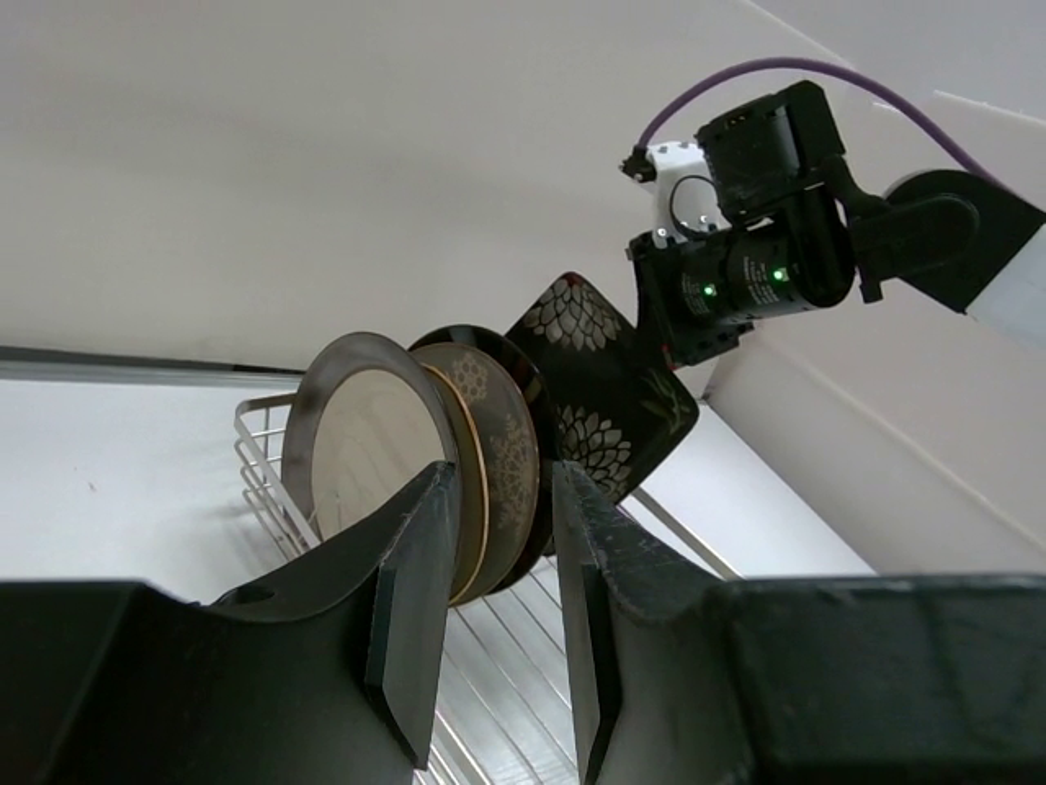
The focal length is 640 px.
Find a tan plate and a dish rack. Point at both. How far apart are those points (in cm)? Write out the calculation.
Tan plate: at (474, 527), depth ~ 42.3 cm
Dish rack: at (502, 731), depth ~ 46.3 cm
Offset across the image ~ 15.8 cm
Depth offset = 46.3 - 42.3 = 4.0 cm
Distance = sqrt(offset across the image**2 + depth offset**2) = sqrt(15.8**2 + 4.0**2) = 16.3 cm
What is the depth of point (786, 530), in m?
0.85
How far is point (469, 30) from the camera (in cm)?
63.4
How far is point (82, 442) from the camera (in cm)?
56.3
